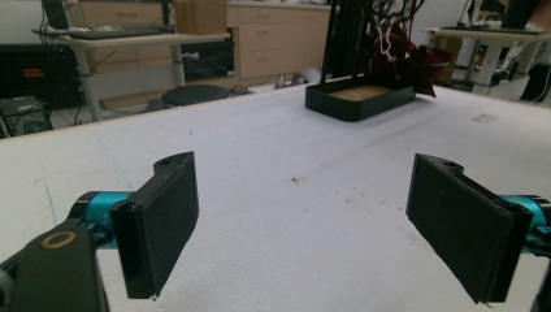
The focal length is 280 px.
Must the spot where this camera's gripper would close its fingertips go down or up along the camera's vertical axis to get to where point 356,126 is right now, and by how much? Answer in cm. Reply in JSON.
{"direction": "up", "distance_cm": 4.6}

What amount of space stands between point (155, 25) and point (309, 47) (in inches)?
78.60

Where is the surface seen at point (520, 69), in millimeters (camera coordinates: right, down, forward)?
(1923, -679, 2199)

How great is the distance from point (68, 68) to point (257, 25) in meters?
1.653

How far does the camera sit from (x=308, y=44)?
3.204m

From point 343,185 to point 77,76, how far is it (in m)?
2.469

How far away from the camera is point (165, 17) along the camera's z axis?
1840 millimetres

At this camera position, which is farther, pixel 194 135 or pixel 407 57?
pixel 407 57

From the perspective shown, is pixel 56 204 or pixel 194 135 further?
pixel 194 135

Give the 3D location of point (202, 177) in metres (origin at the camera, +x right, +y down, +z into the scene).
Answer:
(-0.066, 0.019, 0.253)

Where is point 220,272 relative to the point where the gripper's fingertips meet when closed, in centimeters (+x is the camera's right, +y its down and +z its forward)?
(-4.1, 6.0, 4.9)

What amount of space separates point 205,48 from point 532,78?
2805mm

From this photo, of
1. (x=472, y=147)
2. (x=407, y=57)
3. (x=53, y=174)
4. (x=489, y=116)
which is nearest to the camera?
(x=53, y=174)

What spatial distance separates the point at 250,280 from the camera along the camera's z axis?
158mm

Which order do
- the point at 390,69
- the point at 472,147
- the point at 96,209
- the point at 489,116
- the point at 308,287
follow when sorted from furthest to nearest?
1. the point at 390,69
2. the point at 489,116
3. the point at 472,147
4. the point at 308,287
5. the point at 96,209

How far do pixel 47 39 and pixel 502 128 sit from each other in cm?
170.4

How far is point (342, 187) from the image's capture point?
24.3cm

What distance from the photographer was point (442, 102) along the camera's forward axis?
0.488 m

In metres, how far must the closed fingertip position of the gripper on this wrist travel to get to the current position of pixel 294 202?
0.114

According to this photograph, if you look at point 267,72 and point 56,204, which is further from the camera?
point 267,72

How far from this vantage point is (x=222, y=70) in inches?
109.45

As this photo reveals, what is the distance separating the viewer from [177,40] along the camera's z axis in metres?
1.388

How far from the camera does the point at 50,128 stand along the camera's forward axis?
133.3 centimetres

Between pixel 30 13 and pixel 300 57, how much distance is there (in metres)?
2.402

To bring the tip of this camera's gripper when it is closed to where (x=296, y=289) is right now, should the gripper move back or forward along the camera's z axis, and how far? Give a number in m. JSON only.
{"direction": "forward", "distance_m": 0.040}

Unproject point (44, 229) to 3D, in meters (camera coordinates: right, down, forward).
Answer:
(-0.156, 0.050, 0.189)

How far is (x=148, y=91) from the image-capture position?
2.059 meters
